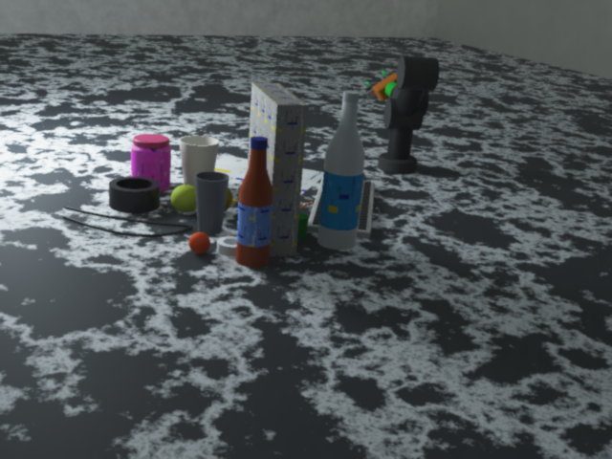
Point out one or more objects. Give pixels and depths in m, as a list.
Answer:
- box (283, 158): 1.394 m

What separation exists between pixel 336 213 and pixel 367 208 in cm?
23.1

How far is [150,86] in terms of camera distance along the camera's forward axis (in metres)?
2.895

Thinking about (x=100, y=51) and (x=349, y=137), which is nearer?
(x=349, y=137)

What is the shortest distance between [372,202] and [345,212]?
286 mm

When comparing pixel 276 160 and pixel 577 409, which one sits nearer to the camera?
pixel 577 409

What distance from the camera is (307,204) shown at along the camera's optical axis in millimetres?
1744

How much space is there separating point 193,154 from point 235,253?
389 millimetres

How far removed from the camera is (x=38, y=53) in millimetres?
3401

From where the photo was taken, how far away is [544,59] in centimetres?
439.0

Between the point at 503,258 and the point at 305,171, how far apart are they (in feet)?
2.099

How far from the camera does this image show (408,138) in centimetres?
203.6

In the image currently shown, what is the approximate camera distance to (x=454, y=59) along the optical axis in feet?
13.941

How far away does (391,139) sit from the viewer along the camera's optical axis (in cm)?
204.6

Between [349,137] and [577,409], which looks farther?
[349,137]

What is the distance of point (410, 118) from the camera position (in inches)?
78.86

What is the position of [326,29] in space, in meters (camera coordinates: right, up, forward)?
(0.125, 1.223, 4.765)

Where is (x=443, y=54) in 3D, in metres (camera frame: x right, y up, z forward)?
(0.774, 0.984, 4.401)
